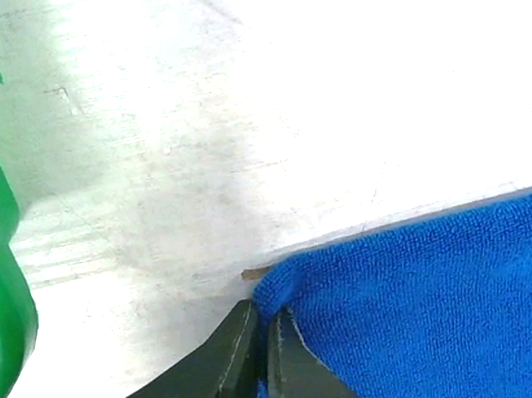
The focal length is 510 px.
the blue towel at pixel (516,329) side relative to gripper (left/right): Right.
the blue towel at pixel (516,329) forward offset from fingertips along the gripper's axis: 0.008m.
